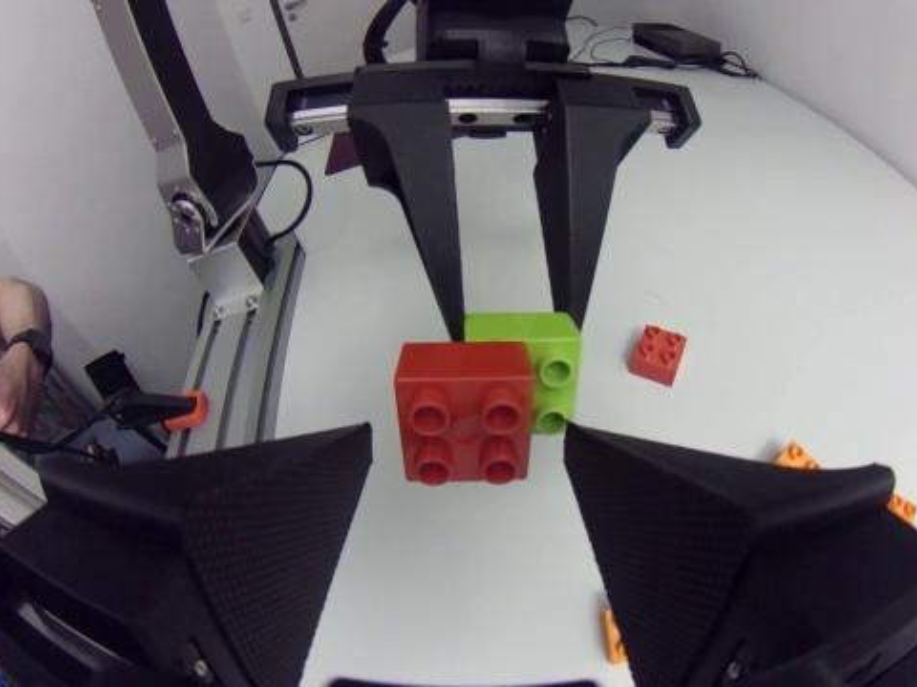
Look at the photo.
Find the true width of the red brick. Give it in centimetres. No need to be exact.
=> 3
